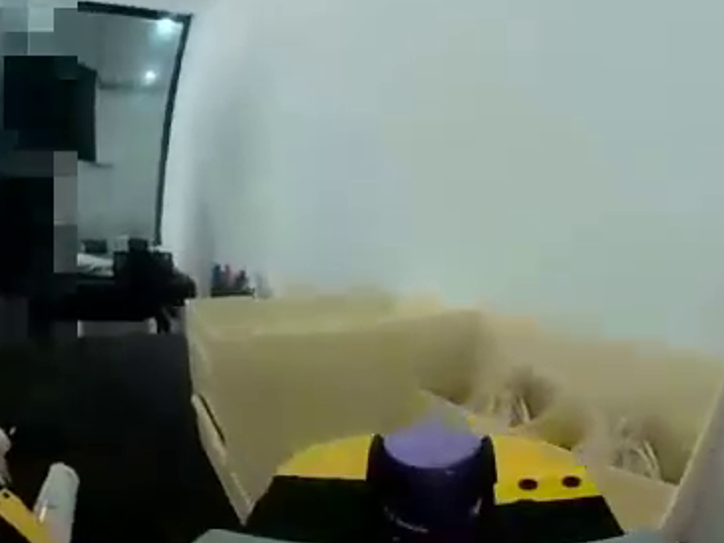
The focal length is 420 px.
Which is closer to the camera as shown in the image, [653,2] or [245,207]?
[653,2]

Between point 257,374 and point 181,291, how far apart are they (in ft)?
4.17

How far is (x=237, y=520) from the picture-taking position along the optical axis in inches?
10.45

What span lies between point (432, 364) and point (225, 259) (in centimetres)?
84.9

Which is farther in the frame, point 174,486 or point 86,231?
point 86,231

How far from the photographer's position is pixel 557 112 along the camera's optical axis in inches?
10.78

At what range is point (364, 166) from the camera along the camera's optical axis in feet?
1.62

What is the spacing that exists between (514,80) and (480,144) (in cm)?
6.4

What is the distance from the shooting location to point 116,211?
7.419ft

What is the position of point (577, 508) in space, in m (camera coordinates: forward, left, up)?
(0.066, -0.040, -0.048)

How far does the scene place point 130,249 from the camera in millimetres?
1355

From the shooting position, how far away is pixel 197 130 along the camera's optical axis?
1488mm

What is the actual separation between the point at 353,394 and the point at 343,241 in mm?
285

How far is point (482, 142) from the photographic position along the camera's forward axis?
340 mm

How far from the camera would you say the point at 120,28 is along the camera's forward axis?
2.02m

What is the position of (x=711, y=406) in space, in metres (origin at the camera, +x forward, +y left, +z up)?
(0.154, -0.175, -0.076)

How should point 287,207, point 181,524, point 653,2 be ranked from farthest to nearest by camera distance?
point 287,207 > point 181,524 > point 653,2

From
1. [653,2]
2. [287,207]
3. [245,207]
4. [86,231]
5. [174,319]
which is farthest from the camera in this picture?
[86,231]

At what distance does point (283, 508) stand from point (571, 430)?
225 mm

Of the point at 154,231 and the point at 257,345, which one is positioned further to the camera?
the point at 154,231

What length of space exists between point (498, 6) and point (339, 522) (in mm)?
396

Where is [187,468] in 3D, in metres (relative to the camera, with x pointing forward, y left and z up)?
(0.326, 0.162, -0.175)

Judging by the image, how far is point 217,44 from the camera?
1.33 metres
